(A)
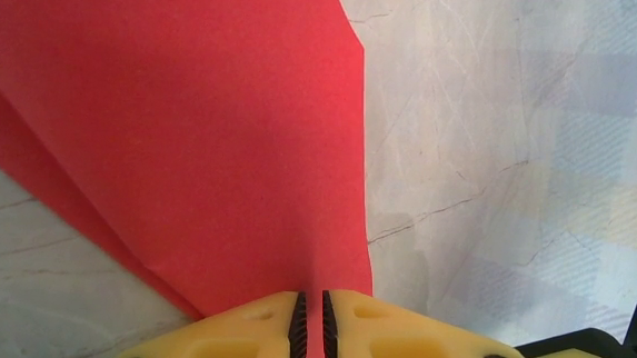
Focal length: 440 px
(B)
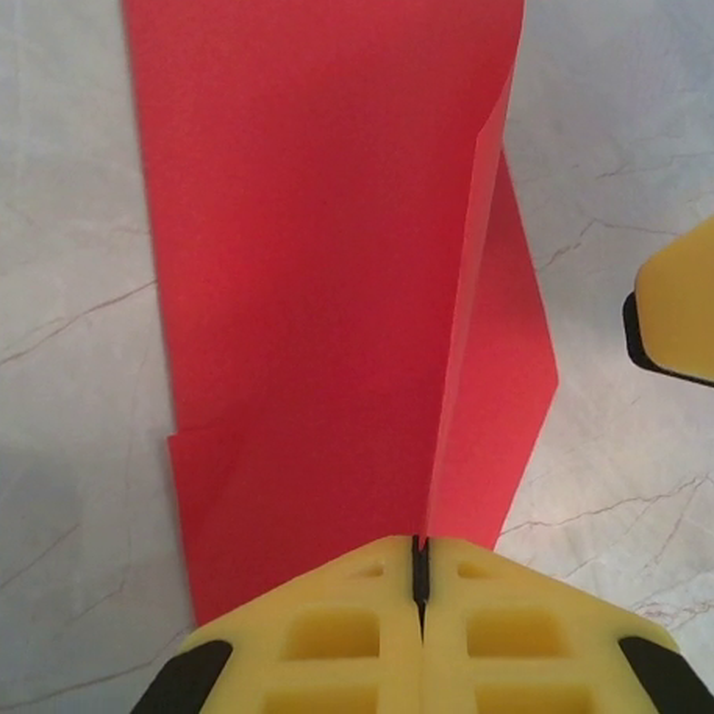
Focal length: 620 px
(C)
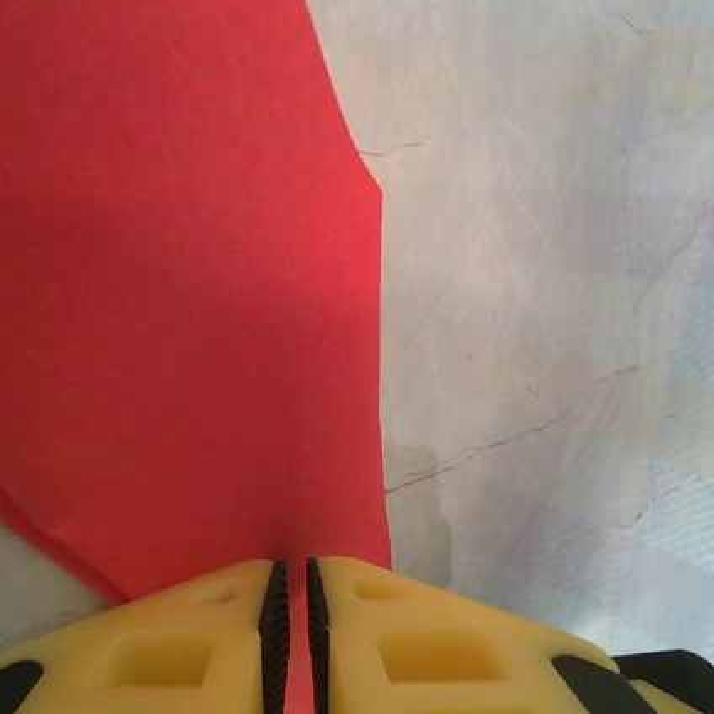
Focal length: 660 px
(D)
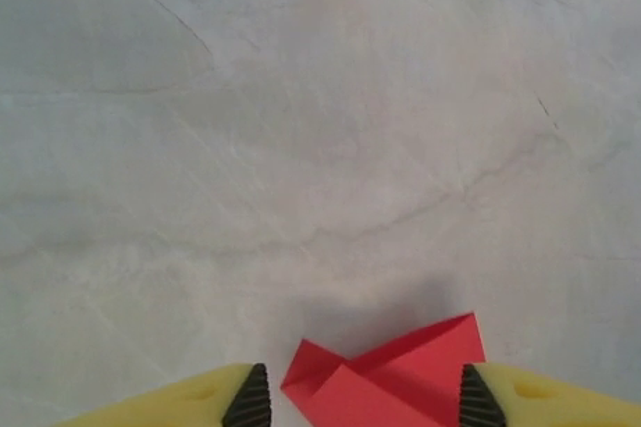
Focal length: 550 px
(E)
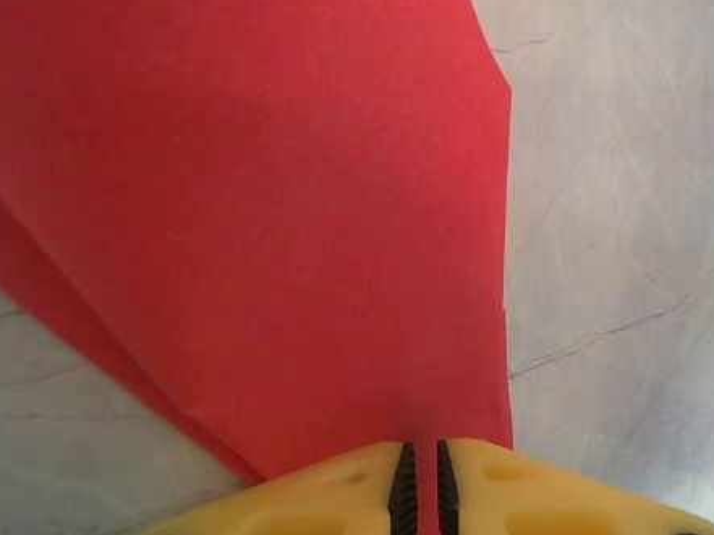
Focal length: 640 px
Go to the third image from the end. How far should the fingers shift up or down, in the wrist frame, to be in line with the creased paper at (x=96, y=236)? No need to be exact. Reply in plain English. Moving 5 centimetres up aligns it.
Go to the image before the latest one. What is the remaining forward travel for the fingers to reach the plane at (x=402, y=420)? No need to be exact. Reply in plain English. Roughly 6 centimetres.
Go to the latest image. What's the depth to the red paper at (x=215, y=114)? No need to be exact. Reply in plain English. 6 centimetres.
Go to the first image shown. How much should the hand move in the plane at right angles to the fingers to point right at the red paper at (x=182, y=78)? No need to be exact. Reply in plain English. 2 centimetres left and 5 centimetres up, roughly.
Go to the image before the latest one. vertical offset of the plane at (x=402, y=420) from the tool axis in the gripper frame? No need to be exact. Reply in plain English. About 8 centimetres down.
